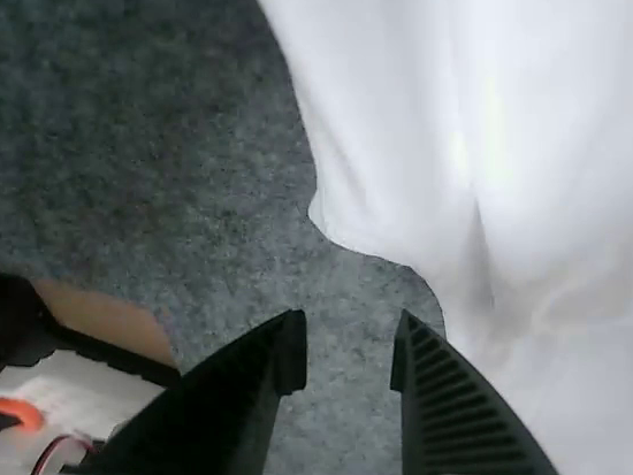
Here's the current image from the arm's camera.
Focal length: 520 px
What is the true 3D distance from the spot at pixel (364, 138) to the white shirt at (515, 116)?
about 1.5 in
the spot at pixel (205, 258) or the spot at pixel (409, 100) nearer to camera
the spot at pixel (409, 100)
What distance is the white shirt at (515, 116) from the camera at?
about 5.0 in
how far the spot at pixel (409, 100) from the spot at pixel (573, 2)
about 1.6 in
